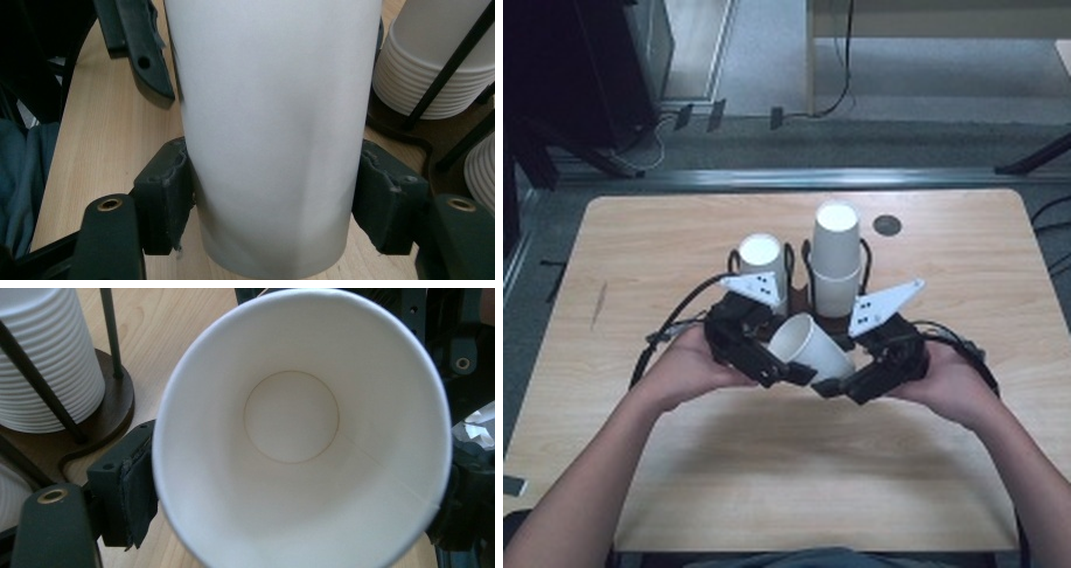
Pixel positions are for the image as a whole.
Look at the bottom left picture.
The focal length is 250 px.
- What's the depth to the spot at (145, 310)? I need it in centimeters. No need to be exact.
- Its depth is about 28 cm.
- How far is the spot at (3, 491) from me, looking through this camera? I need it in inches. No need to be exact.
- It's roughly 5 in from the lens.
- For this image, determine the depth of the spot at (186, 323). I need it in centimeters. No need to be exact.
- Roughly 29 cm from the viewpoint.
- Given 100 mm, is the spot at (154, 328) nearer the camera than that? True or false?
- false
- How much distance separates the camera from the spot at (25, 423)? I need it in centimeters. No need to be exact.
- It's roughly 16 cm from the lens.
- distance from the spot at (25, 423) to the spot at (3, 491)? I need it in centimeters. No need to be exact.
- Roughly 6 cm in a straight line.
